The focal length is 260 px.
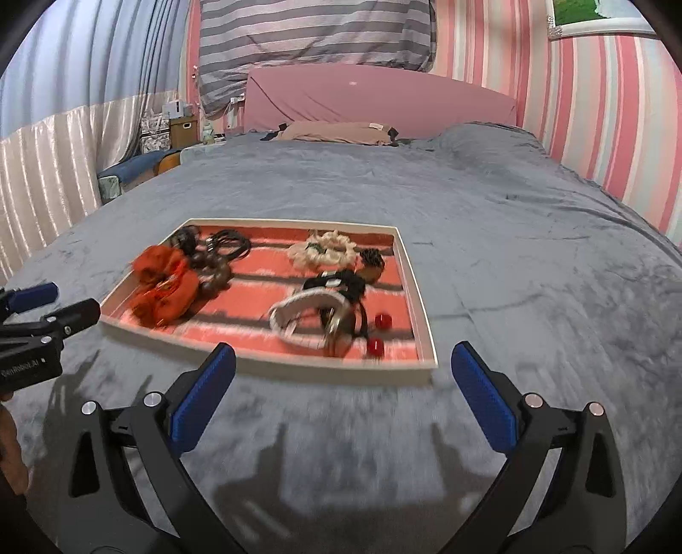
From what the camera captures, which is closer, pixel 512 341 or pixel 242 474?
pixel 242 474

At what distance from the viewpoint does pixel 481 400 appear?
3.10 inches

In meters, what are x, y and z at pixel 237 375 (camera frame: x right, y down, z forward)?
(-0.085, 0.086, 0.193)

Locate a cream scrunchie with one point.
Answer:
[322, 251]

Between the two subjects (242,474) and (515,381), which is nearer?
(242,474)

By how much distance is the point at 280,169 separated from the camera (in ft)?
2.52

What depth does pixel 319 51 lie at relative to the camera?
1.37 meters

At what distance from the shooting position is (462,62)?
51.86 inches

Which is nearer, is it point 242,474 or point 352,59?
point 242,474

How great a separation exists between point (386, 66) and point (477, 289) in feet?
5.99

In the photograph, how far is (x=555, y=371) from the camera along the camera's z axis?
19.1 centimetres

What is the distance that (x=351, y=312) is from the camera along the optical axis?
0.770ft

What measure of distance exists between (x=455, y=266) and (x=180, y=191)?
68.2 cm

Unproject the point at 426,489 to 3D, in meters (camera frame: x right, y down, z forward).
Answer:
(0.057, 0.147, 0.125)

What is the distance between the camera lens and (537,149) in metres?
1.09

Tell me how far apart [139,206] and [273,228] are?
449mm

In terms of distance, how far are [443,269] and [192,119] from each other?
2305mm

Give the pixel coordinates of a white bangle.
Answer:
(305, 317)

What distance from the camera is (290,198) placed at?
547 mm
